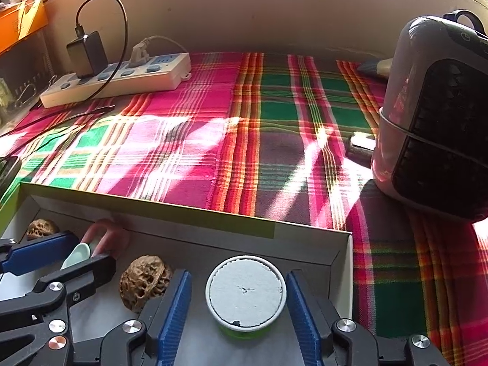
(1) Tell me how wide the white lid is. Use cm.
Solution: 3.4
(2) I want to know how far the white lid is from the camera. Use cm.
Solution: 10.3
